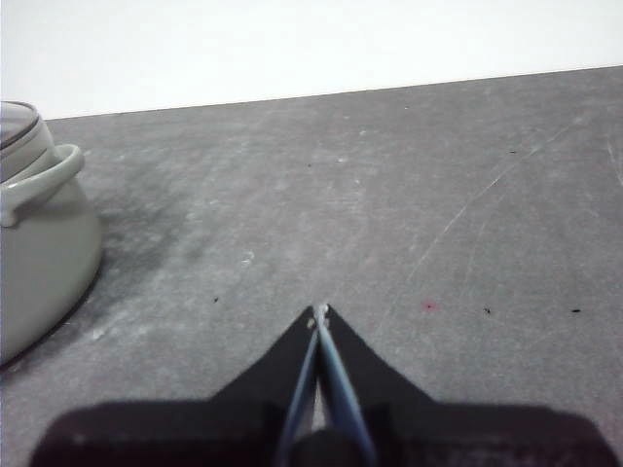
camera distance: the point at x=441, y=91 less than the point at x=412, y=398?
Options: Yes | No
No
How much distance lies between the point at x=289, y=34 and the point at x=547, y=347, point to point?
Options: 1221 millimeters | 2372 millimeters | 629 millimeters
629 millimeters
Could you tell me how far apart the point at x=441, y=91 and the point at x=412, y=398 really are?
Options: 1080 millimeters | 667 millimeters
667 millimeters
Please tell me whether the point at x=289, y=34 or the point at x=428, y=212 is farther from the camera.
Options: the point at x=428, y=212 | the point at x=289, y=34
the point at x=289, y=34
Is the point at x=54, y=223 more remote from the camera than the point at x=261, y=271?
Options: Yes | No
No
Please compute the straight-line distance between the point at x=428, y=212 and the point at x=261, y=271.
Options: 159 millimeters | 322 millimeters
159 millimeters
